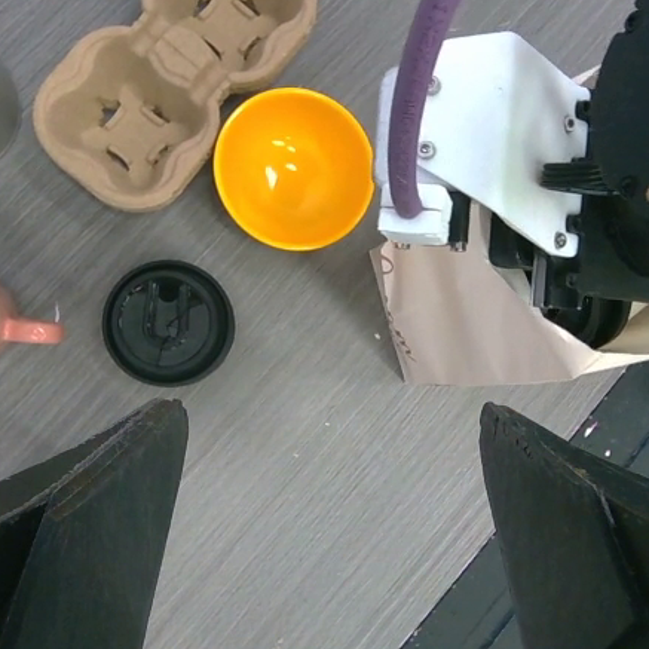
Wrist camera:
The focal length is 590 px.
### Could you estimate the x, y, z coordinates of the black lid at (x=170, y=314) relative to the camera? I'd like them in cm, and the axes are x right, y down, z forward.
[-12.0, -1.8, 40.0]

### Find the pink handle in the camera frame (x right, y down, z forward) and report its coordinates in cm.
[-19.7, -0.6, 35.0]

